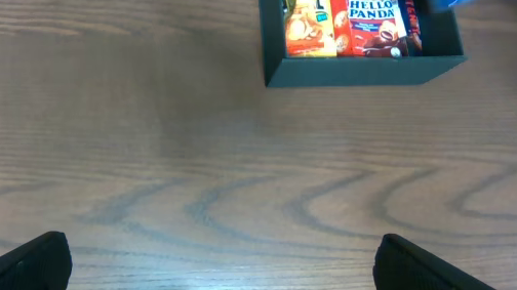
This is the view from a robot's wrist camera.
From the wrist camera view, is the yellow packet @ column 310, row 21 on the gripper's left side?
No
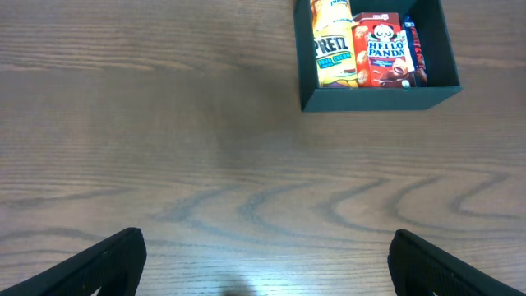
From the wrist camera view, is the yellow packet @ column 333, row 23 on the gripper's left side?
No
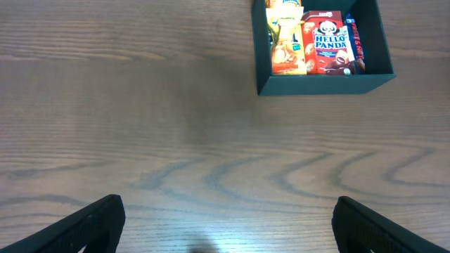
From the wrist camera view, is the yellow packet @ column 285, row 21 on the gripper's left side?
No
